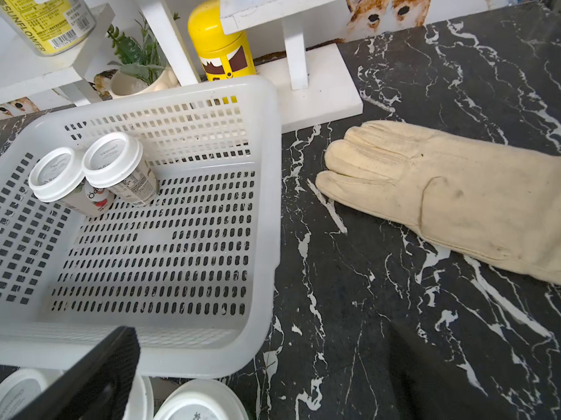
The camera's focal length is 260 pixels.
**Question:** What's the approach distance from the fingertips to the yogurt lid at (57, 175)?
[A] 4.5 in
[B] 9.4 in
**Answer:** B

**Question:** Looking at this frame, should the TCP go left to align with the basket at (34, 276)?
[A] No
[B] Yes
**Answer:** B

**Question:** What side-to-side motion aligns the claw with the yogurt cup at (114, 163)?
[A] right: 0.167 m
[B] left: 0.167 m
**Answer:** B

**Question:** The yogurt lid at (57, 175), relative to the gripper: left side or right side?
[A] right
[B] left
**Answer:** B

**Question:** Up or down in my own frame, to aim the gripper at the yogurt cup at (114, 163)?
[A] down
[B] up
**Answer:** A

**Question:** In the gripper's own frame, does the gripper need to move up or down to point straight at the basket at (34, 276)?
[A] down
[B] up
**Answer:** A

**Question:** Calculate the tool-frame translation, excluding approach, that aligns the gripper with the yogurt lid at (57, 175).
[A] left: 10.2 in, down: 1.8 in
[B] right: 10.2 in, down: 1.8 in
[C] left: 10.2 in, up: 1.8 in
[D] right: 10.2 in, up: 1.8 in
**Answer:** A

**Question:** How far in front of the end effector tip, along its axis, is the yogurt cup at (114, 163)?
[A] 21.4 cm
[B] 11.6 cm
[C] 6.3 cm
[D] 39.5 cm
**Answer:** A

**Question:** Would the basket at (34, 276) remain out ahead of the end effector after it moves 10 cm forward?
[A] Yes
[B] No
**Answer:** A

